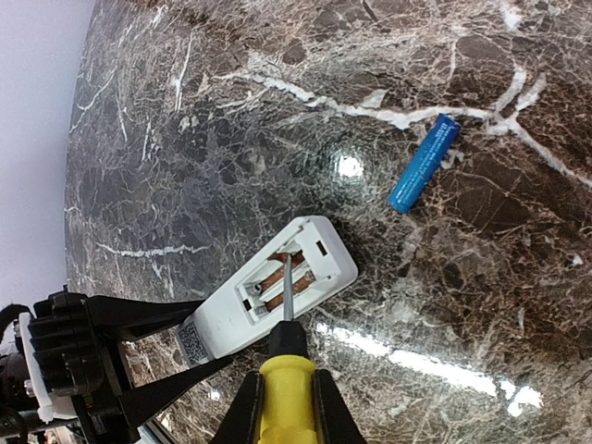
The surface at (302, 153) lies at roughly 6 in from the camera.
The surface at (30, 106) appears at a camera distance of 19 in.
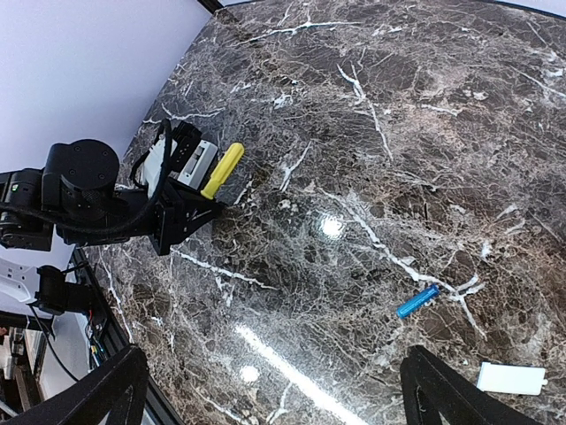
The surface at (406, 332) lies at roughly 9 in from the camera.
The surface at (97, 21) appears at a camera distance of 20 in.
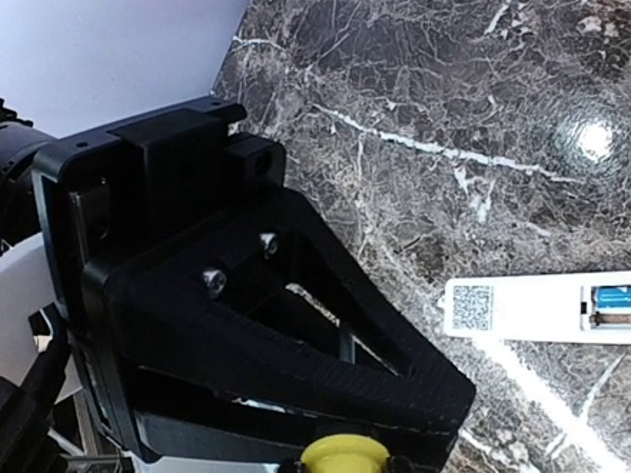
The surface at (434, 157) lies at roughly 13 in from the camera.
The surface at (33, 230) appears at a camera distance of 5 in.
